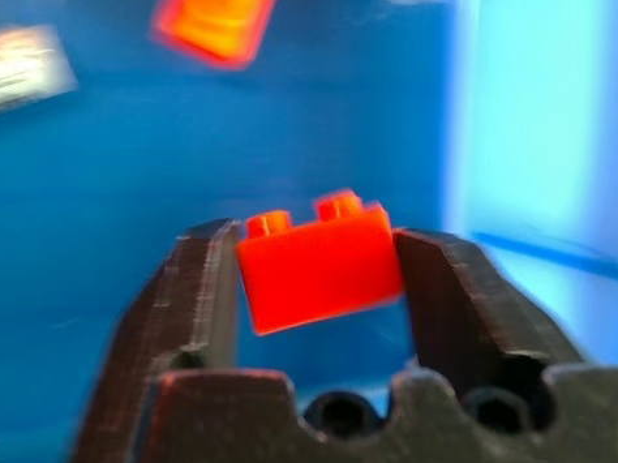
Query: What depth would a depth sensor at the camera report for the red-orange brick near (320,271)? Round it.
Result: 11 centimetres.
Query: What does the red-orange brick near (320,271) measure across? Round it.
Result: 2 centimetres.
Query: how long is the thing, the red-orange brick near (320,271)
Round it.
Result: 3 centimetres.
